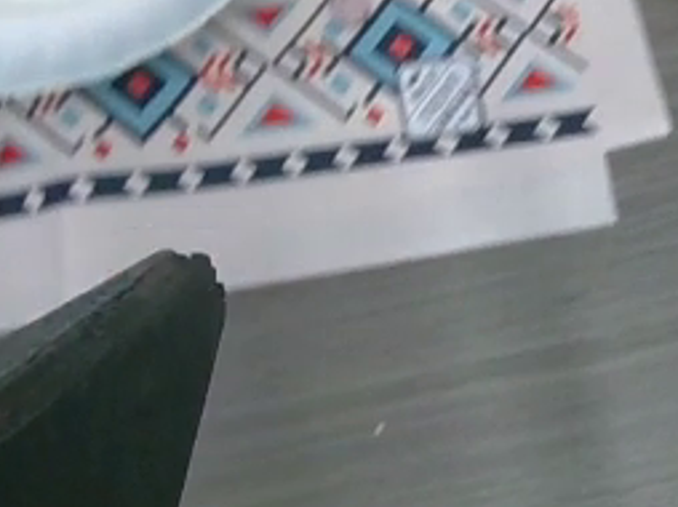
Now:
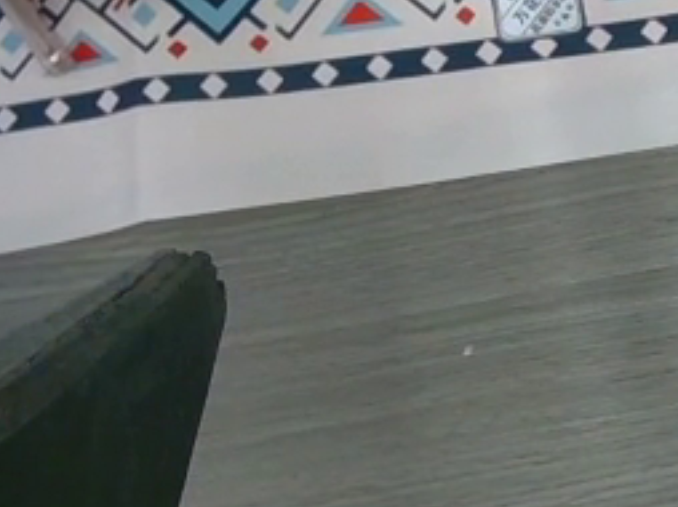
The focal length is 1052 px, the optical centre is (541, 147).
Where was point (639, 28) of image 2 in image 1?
[534, 125]
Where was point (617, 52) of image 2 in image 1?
[514, 147]
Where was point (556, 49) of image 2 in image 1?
[458, 145]
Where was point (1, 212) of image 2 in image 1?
out of view
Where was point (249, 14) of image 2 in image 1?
[171, 117]
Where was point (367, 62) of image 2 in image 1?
[283, 160]
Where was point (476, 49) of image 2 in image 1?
[385, 146]
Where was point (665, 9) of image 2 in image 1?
[557, 107]
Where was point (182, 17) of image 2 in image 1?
[107, 120]
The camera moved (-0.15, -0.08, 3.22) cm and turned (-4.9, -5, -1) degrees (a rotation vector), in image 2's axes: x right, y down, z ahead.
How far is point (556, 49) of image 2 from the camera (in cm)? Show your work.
Match in image 1: (458, 145)
Lens distortion: small
With the camera's turn undone = (458, 145) rotated by (4.9, 5, 1) degrees = (551, 54)
Disparity in x = 551 − 556 = -5 px, too small to triangulate
Depth ≈ 34.5 cm
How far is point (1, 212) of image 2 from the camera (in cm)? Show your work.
Match in image 1: out of view, so can't triangulate
Depth ≈ 34.1 cm
